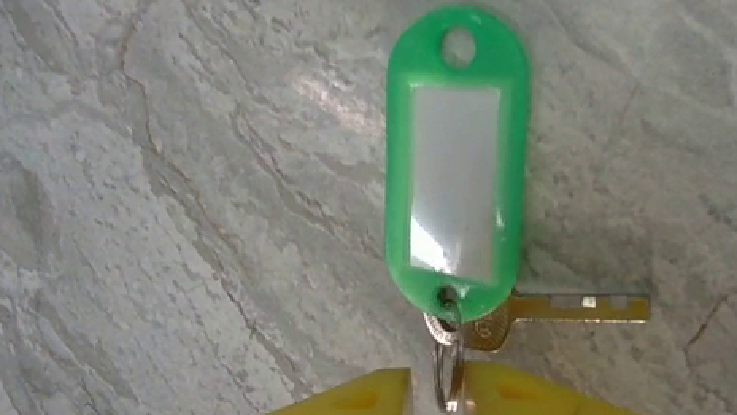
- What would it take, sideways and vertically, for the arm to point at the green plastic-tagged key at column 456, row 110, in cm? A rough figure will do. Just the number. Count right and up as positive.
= [+0, +4]
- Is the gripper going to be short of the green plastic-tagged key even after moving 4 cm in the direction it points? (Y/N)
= N.
